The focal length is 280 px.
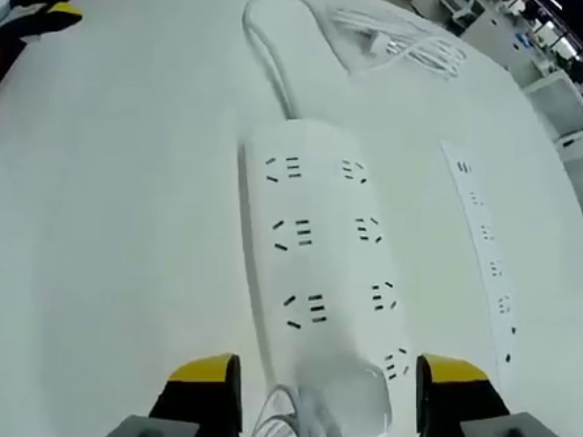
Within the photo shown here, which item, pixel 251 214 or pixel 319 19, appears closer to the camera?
pixel 251 214

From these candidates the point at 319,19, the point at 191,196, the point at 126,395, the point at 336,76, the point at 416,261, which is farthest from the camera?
the point at 319,19

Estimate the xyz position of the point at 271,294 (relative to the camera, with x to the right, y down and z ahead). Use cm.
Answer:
(-1.2, 4.4, 15.6)

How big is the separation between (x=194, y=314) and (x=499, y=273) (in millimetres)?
300

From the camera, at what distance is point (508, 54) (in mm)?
1475

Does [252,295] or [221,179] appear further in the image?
[221,179]

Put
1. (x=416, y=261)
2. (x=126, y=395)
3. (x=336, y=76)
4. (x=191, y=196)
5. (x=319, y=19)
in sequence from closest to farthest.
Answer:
(x=126, y=395) < (x=191, y=196) < (x=416, y=261) < (x=336, y=76) < (x=319, y=19)

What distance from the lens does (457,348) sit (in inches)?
7.53

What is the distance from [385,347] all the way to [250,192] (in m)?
0.134

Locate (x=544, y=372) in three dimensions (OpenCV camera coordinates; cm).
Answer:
(33.0, 20.3, 20.6)

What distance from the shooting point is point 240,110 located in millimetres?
226

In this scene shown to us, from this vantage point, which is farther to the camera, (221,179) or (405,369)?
(221,179)

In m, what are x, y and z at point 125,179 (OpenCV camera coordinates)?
(-0.122, -0.030, 0.175)

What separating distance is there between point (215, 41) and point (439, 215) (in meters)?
0.302

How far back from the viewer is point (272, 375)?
15.4 centimetres

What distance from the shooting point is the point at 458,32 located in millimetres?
2017

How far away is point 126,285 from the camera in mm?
150

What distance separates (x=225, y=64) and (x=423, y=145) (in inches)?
8.97

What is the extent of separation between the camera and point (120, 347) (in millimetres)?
134

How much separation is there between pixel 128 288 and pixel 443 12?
139.44 inches

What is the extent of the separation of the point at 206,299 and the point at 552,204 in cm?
58.4

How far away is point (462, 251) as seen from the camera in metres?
0.233

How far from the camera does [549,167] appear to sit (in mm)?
418
